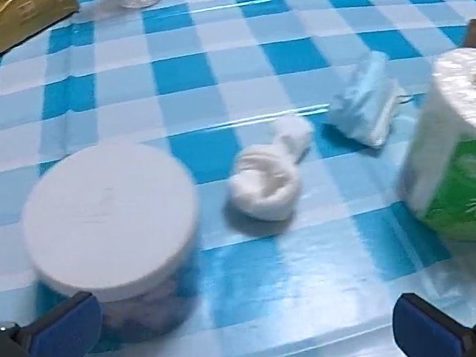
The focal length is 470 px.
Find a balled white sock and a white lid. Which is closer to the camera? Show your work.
Balled white sock: at (268, 177), depth ~ 31.3 cm
White lid: at (112, 230), depth ~ 23.1 cm
Depths: 23.1 < 31.3
Closer: white lid
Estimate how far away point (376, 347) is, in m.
0.262
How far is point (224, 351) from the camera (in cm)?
26.2
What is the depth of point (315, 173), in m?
0.352
